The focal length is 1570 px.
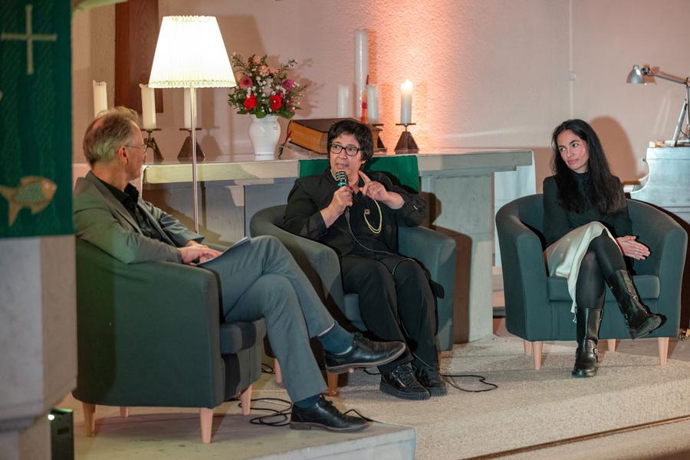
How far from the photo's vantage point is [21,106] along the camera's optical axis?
127 inches

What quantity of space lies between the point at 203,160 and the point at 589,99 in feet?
19.0

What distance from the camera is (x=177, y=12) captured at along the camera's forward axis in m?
8.76

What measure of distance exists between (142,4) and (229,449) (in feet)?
12.1

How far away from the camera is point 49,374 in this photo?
3349mm

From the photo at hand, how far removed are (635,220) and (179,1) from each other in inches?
120

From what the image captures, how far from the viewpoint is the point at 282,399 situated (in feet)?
19.5

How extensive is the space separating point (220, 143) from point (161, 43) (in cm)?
293

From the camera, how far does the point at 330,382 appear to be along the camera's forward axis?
19.8 feet

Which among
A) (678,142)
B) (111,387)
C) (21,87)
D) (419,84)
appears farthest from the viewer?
(419,84)

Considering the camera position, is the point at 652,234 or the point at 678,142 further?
the point at 678,142

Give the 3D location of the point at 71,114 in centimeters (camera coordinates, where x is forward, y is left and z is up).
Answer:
(333, 58, 24)

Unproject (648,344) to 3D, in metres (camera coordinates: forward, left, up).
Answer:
(7.46, -1.44, -0.54)

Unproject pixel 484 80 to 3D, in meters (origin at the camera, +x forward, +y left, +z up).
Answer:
(11.49, -1.02, 1.10)

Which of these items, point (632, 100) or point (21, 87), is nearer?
point (21, 87)

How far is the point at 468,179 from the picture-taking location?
757cm

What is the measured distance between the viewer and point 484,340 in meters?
7.65

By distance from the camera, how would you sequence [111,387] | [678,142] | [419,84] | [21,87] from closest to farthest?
[21,87] < [111,387] < [678,142] < [419,84]

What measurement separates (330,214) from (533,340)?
3.52 feet

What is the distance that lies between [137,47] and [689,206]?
295 centimetres

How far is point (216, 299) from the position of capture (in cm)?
490

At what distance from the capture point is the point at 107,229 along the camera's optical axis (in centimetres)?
492
